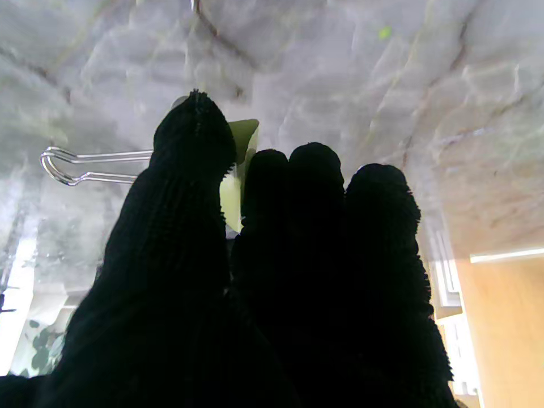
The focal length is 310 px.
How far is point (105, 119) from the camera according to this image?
0.135m

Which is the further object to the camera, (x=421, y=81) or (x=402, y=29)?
(x=421, y=81)

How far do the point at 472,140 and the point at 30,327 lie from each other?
149.8 centimetres

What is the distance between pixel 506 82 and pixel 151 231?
0.461 ft

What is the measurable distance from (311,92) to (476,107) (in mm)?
75

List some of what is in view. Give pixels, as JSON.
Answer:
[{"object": "yellow binder clip", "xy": [239, 169]}]

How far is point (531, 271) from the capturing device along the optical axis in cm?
44.7

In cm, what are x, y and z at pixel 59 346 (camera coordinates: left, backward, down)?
(76.1, -107.6, 50.9)

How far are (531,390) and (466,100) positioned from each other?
457 millimetres

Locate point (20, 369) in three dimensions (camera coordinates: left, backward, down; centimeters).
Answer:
(91.3, -108.1, 59.8)

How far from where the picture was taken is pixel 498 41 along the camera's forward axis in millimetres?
103

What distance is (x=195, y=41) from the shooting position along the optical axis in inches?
3.92

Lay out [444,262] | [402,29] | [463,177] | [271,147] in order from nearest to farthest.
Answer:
[402,29] → [271,147] → [463,177] → [444,262]

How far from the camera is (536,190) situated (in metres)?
0.230

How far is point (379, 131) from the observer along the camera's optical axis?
151 millimetres

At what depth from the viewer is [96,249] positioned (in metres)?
0.364

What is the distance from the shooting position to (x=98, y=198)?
219mm

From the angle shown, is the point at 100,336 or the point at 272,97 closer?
the point at 100,336
